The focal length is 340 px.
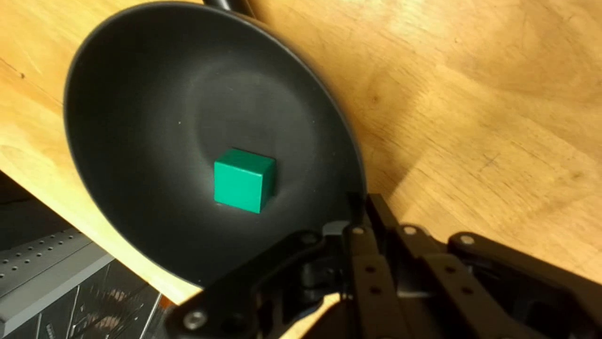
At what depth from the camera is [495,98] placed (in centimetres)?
23.5

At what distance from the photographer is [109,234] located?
412 millimetres

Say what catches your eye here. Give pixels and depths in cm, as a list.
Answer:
- cube (239, 183): 23.9 cm

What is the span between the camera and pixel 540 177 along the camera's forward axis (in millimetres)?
243

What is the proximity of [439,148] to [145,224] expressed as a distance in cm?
21.6

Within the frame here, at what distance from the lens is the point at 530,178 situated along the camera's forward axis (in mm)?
246

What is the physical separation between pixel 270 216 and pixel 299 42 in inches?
5.29

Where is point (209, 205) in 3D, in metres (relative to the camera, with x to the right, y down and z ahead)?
(-0.070, 0.026, 0.258)

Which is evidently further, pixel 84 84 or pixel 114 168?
pixel 114 168

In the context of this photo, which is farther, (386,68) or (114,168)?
(386,68)

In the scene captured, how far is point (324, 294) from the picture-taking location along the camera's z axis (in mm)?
124

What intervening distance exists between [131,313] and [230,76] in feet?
4.574

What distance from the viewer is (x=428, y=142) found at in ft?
0.855

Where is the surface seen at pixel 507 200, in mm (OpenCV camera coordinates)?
(152, 22, 257)

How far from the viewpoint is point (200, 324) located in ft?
0.271

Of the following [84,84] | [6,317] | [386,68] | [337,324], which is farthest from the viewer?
[6,317]

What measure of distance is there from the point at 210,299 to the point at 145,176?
0.169 metres

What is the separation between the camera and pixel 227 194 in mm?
247
